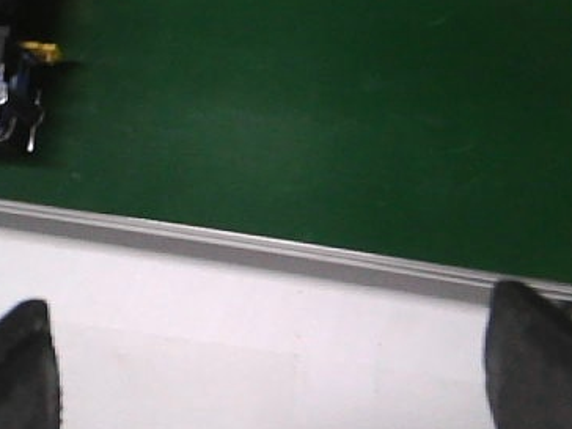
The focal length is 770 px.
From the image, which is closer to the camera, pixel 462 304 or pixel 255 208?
pixel 255 208

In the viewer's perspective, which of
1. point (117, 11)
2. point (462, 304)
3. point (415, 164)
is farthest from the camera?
point (462, 304)

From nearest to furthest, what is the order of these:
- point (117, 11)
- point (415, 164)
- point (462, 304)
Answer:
point (415, 164) → point (117, 11) → point (462, 304)

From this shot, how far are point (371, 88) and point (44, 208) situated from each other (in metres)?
0.118

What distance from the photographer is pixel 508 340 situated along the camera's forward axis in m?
0.108

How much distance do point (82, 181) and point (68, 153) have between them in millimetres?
12

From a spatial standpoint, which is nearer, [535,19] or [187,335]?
[535,19]

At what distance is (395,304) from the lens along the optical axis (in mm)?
307

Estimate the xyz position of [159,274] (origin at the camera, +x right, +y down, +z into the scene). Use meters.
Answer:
(-0.052, 0.024, 0.320)

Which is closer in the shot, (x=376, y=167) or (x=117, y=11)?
(x=376, y=167)

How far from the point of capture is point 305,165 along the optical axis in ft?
0.825

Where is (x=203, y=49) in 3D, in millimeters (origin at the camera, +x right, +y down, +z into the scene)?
(-29, -57, 265)

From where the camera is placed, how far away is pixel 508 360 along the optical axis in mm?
108

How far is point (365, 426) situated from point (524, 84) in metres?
0.138

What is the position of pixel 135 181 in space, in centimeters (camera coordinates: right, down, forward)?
(-5.0, -1.1, 25.7)

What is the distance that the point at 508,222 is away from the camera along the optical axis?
9.45 inches

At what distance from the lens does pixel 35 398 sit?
104 mm

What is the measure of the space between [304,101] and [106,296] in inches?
4.90

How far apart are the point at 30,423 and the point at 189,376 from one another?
209 millimetres

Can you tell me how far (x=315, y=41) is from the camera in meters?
0.261

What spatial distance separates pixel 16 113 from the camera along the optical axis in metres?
0.249

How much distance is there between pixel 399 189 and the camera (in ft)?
0.807

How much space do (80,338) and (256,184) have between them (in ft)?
0.377
